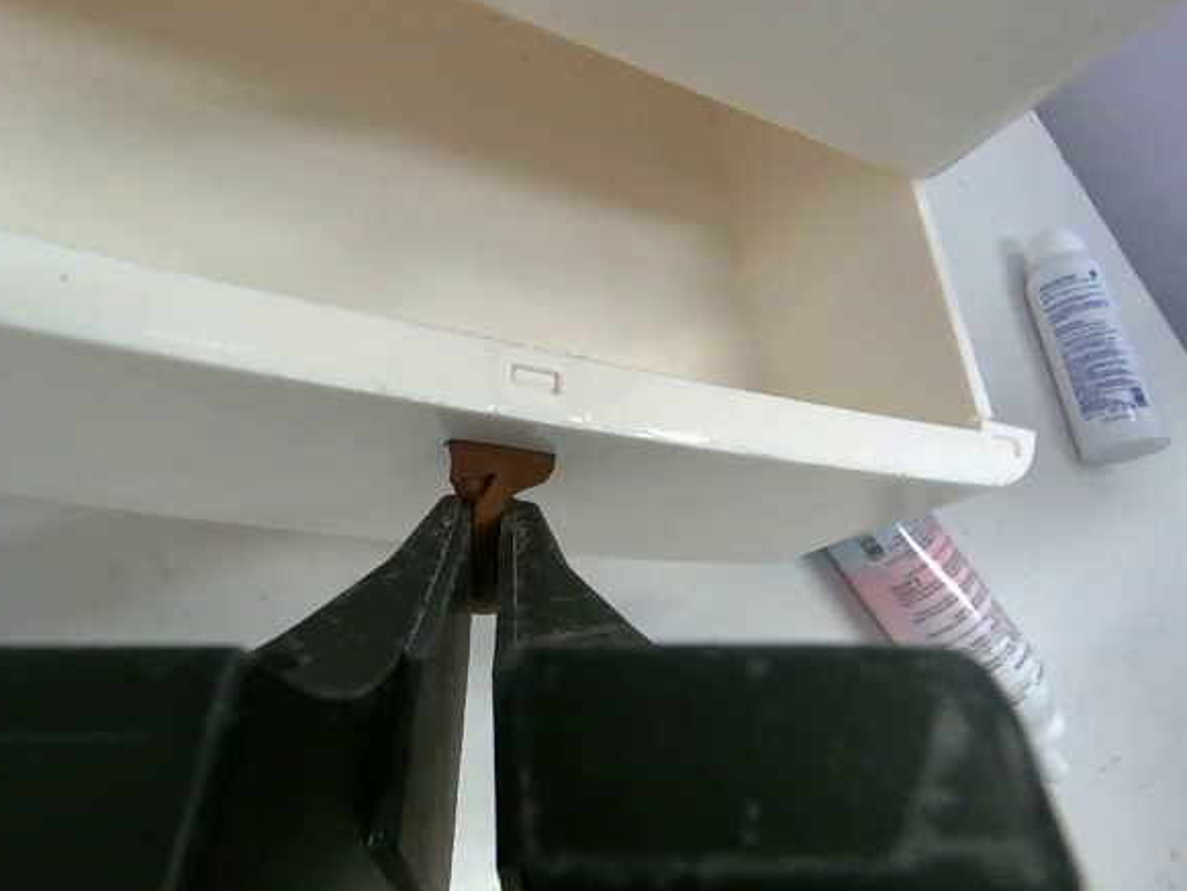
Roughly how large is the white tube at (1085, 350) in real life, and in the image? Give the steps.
True size ≈ 15.3 cm
Edges: (1040, 236), (1129, 458)
Apparent size = √((1129 - 1040)² + (458 - 236)²) = 239 px
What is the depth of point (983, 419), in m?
0.185
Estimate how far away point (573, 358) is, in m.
0.139
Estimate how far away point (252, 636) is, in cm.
24.1
